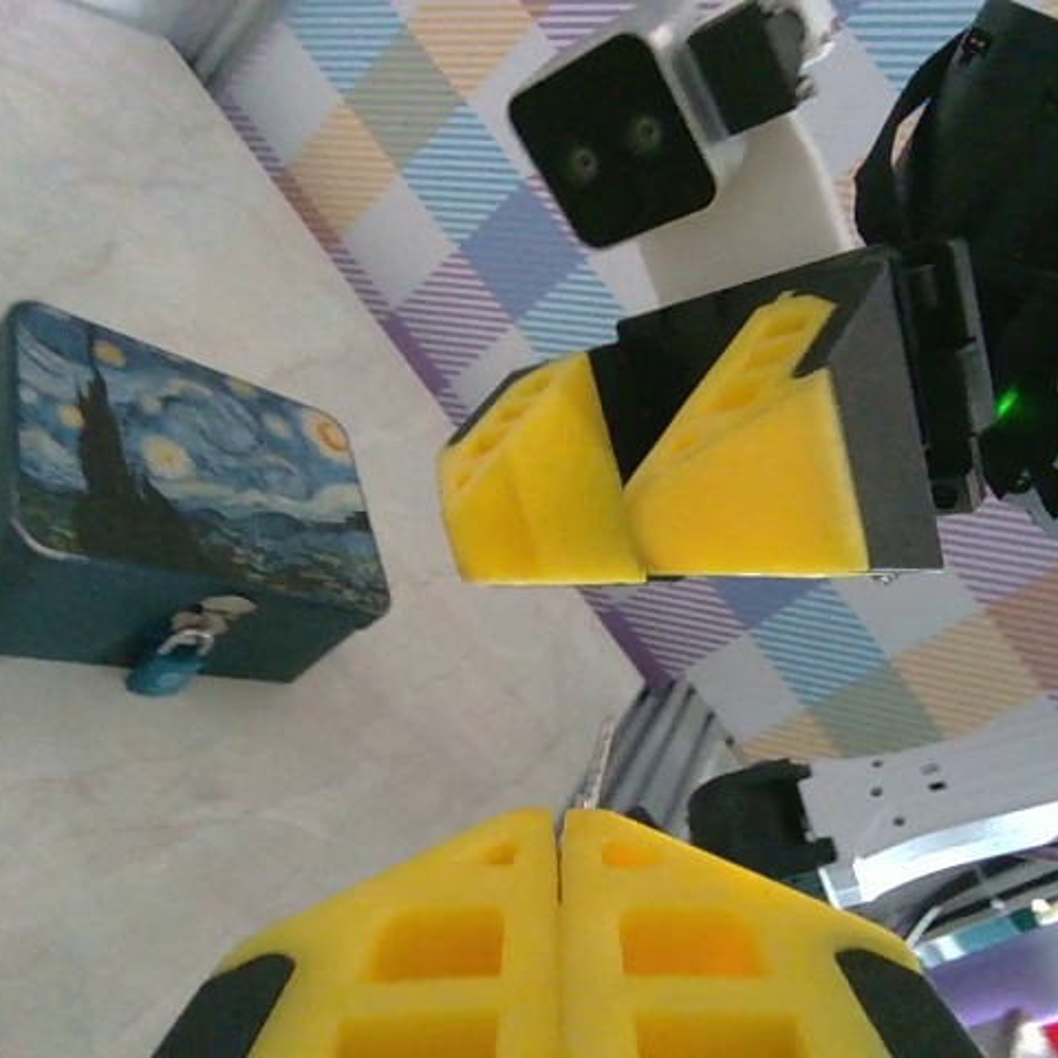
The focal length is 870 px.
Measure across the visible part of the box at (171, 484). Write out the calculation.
Physical size ≈ 14.1 cm
Edges: (133, 661), (198, 364)
Size in pixels = √((198 - 133)² + (661 - 364)²) = 304 px
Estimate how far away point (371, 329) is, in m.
0.741
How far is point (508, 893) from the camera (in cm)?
7.2
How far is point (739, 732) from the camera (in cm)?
81.6
